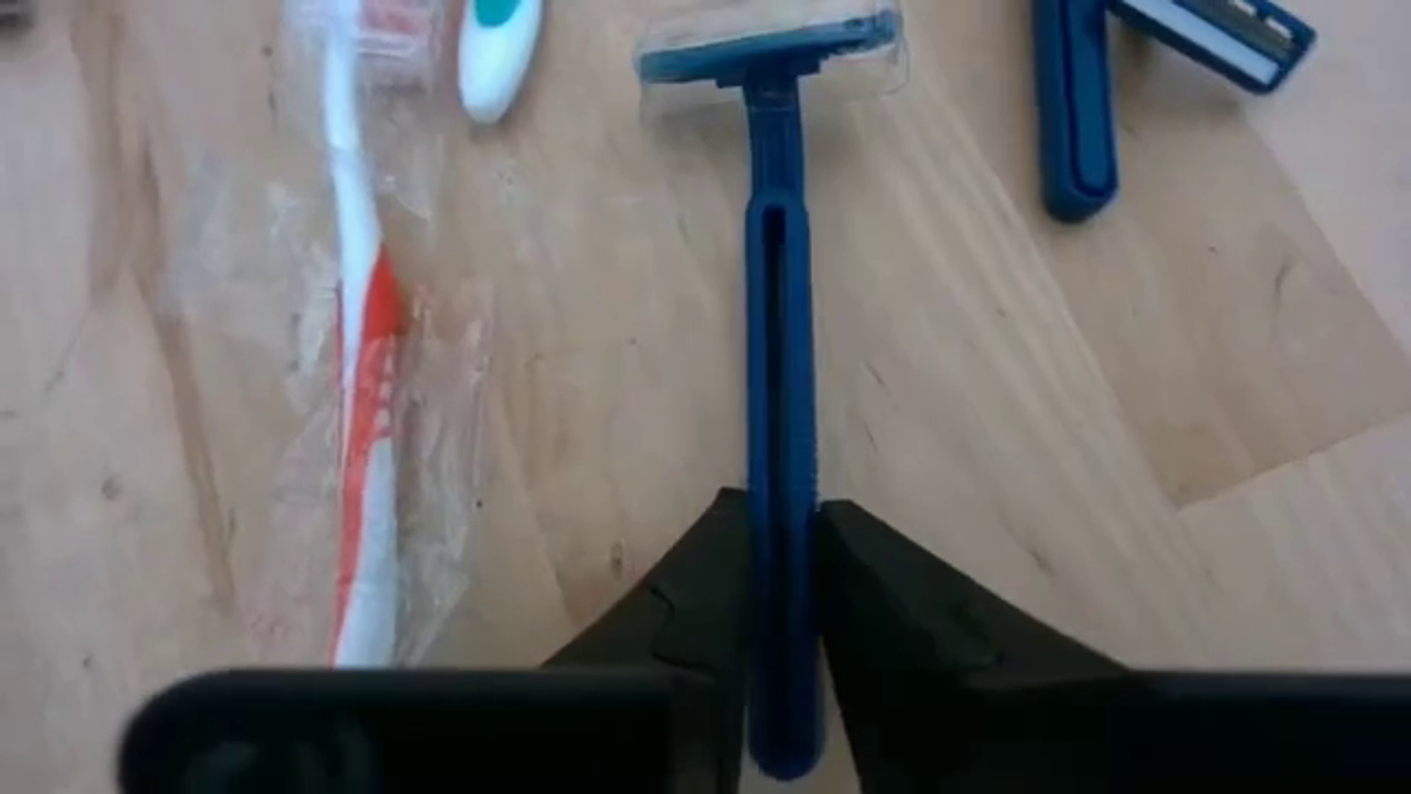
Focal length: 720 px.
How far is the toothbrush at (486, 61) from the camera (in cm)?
10.1
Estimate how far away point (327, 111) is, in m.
0.10
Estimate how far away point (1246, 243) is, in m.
0.11
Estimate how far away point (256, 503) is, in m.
0.09
